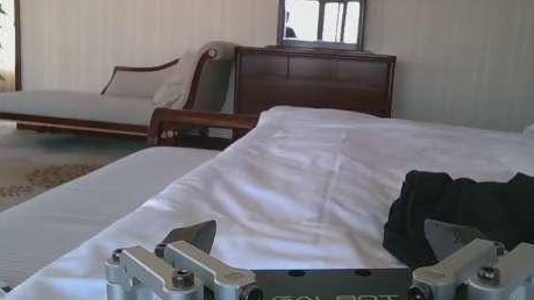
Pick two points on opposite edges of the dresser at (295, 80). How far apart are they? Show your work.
Actual span ≈ 111.5 cm
Endpoints: (235, 79), (392, 82)
Apparent span = sqrt((392 - 235)^2 + (82 - 79)^2) = 157 px
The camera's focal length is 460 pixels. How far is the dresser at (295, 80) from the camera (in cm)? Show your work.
Distance = focal length * actual span / apparent span = 460 * 111.5 / 157 = 326.7 cm
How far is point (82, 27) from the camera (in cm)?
391.6
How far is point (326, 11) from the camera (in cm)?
359.7
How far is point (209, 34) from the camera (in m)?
3.783
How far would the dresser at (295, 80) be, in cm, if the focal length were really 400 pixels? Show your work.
Distance = focal length * actual span / apparent span = 400 * 111.5 / 157 = 284.1 cm
